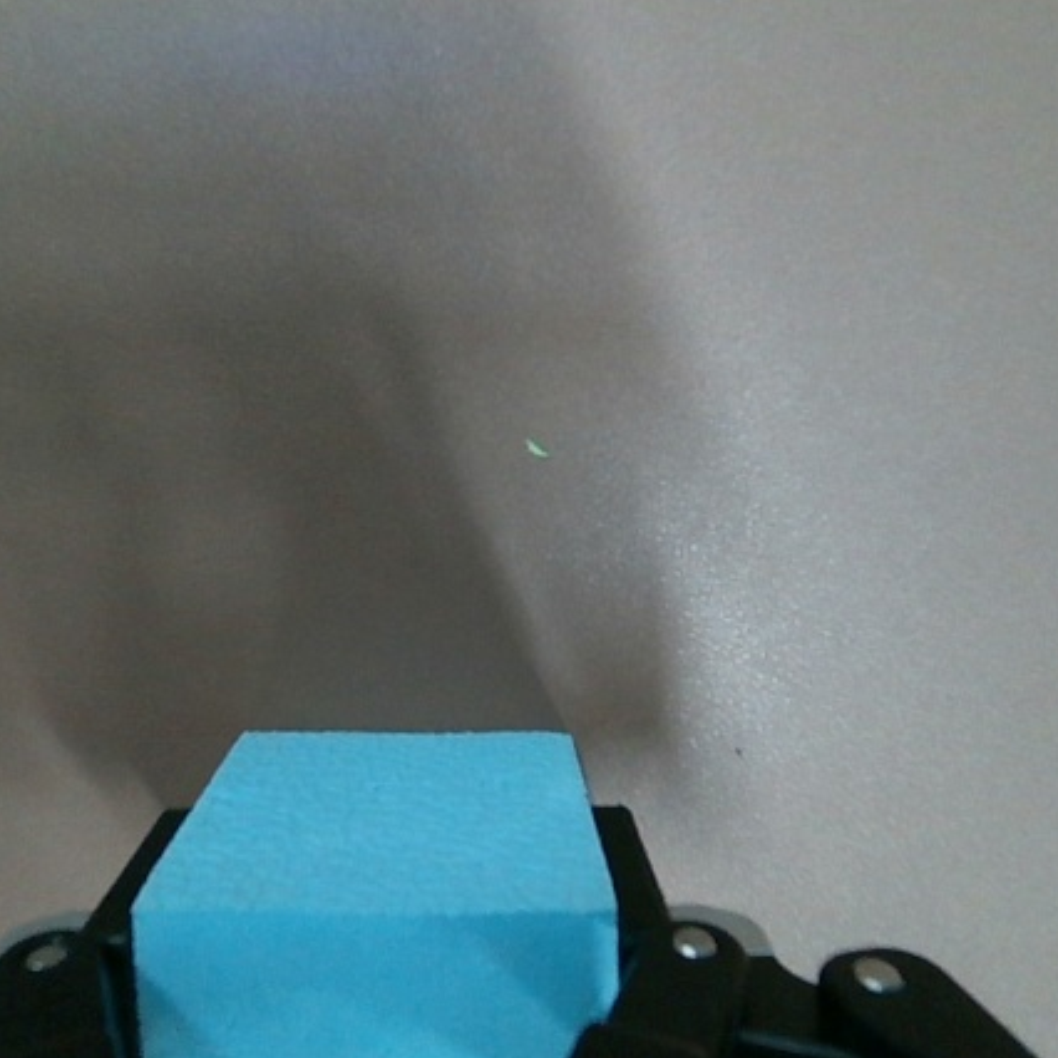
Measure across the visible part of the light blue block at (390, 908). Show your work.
Actual size: about 5.7 cm
Endpoints: (135, 908), (614, 908)
Size in the image = 614 - 135 = 479 px
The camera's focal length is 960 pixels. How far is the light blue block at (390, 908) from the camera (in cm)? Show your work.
Distance = focal length * actual size / size in the image = 960 * 5.7 / 479 = 11.4 cm
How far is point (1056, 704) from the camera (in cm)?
16.6
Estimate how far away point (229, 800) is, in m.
0.142
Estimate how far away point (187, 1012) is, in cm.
11.4
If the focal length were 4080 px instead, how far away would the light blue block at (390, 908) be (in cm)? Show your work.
Distance = focal length * actual size / size in the image = 4080 * 5.7 / 479 = 48.6 cm
